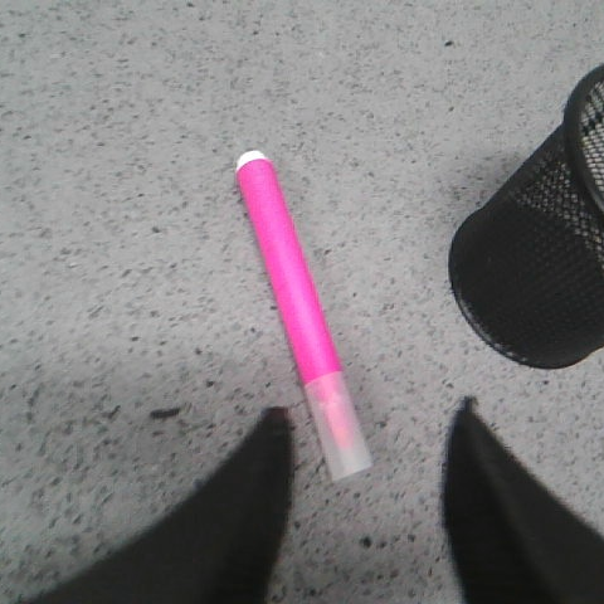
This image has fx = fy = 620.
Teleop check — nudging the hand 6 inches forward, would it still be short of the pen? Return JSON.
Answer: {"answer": false}
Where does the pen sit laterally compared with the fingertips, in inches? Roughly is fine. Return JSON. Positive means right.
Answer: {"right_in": -1}
